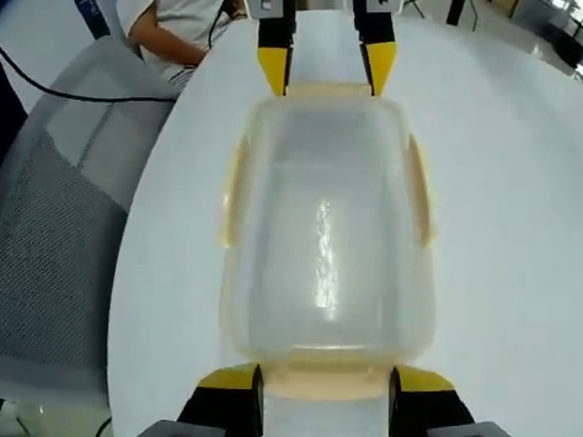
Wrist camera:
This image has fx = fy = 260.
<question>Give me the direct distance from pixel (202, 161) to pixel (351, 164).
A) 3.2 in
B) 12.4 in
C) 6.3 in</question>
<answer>C</answer>
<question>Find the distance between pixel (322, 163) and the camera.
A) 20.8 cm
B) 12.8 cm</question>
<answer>A</answer>
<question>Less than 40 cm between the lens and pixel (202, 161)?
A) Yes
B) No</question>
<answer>A</answer>
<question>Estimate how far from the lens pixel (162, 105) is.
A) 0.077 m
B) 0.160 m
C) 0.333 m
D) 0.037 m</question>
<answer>C</answer>
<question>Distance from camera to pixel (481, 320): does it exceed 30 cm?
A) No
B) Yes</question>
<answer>A</answer>
